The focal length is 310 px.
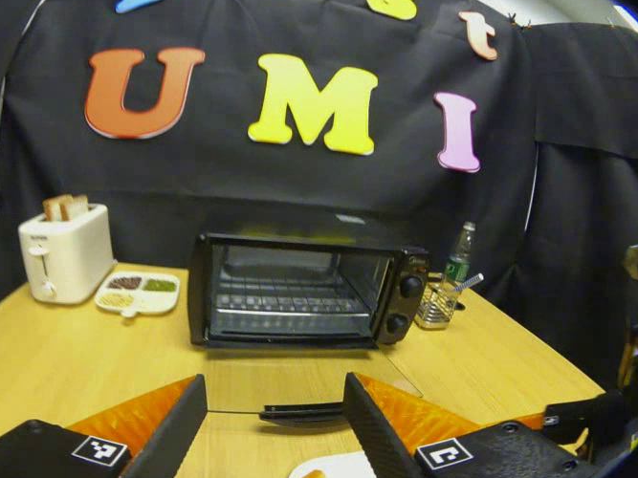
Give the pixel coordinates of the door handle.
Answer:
(301, 414)

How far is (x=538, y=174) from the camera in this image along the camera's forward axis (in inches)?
34.71

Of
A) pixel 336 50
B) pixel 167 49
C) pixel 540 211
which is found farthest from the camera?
pixel 540 211

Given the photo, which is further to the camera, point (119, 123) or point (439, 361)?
point (119, 123)

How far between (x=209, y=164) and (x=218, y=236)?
16.13 inches

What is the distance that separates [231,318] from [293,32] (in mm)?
785

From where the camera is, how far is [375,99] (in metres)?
0.729

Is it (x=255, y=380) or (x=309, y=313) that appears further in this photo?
(x=309, y=313)

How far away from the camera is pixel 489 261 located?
939mm

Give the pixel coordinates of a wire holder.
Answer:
(437,305)

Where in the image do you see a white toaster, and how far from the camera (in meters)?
[65,249], 0.342 meters

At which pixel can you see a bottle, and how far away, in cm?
(459, 253), 64.6 cm

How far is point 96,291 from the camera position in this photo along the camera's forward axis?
1.449 feet

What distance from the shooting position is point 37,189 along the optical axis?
1.667 ft

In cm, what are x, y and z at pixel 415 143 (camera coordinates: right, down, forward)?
(27.2, -29.7, 78.0)

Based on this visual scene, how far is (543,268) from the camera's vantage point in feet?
2.668

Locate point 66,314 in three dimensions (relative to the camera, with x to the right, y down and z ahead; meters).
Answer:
(-0.407, 0.137, 0.356)

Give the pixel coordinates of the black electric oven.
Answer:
(296,291)

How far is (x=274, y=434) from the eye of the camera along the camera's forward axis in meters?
0.256

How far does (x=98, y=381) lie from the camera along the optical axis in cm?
25.4

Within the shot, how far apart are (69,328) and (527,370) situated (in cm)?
75.8

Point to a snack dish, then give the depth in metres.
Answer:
(139,291), 0.460 metres

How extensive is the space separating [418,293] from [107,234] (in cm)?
58.3
